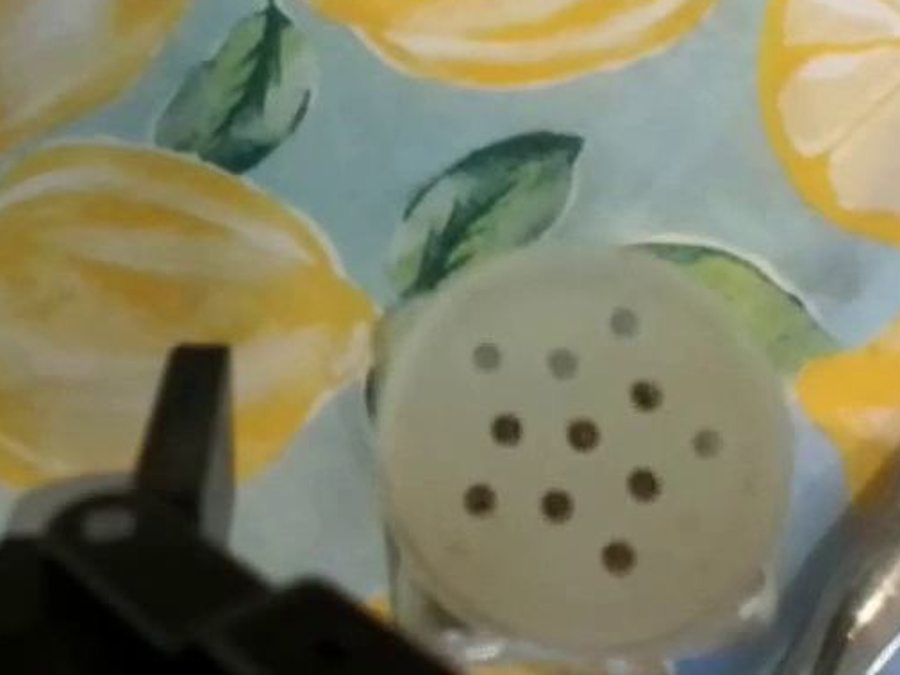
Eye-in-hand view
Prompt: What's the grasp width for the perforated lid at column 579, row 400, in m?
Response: about 0.038m

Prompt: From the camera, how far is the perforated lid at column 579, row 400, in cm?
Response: about 12.4cm

